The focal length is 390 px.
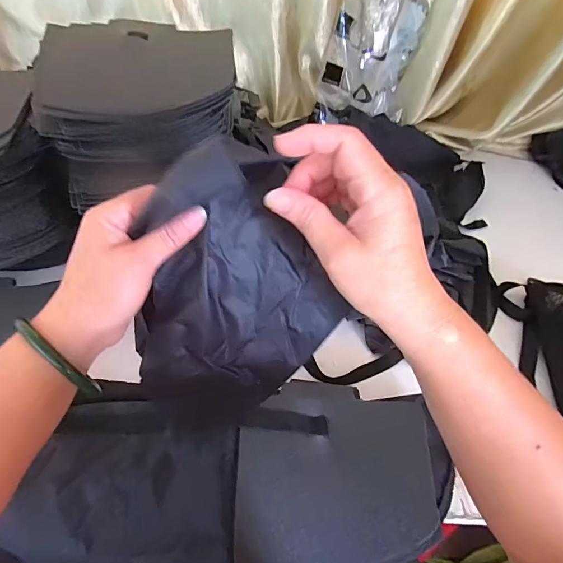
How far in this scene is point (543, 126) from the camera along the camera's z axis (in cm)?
95.8

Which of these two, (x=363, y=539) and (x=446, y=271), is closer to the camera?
(x=363, y=539)

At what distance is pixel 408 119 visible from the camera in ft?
2.95

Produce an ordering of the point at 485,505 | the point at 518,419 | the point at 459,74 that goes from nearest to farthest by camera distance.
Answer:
the point at 518,419 < the point at 485,505 < the point at 459,74

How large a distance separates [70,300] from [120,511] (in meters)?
0.31

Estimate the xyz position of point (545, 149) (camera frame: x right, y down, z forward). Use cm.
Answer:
(65.9, -33.2, 100.1)

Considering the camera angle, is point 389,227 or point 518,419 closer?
point 389,227

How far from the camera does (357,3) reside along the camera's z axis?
78.5 cm

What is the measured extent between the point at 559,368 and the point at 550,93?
63.4 cm

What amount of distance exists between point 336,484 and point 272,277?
0.951ft

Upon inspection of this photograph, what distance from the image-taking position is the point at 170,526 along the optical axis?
425 mm

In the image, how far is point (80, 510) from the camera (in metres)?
0.42

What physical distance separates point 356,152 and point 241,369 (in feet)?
0.65

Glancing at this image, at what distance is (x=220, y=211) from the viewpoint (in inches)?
10.98

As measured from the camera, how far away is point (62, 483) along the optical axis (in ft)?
1.41

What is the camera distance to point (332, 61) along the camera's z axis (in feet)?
2.65

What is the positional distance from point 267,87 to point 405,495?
2.845 ft

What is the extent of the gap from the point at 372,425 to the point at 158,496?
0.26 m

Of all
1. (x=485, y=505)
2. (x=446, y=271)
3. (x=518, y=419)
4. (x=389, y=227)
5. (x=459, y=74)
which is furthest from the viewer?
(x=459, y=74)

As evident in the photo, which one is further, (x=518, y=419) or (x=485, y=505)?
(x=485, y=505)

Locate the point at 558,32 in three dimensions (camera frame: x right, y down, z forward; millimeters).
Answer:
(530, -478, 764)

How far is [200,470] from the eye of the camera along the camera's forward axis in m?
0.44

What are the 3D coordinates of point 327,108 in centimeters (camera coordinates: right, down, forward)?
(10.1, -38.1, 85.5)
